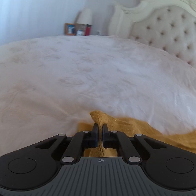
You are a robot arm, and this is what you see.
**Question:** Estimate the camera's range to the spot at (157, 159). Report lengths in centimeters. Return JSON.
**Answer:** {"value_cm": 5.6}

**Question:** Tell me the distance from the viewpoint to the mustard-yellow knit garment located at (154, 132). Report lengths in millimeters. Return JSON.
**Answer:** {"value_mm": 180}

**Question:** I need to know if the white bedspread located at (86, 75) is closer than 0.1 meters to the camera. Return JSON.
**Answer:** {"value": false}

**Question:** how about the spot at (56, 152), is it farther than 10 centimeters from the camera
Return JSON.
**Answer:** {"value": false}

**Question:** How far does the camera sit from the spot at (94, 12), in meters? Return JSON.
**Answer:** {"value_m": 1.198}

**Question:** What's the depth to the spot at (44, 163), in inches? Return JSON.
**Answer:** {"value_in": 2.1}

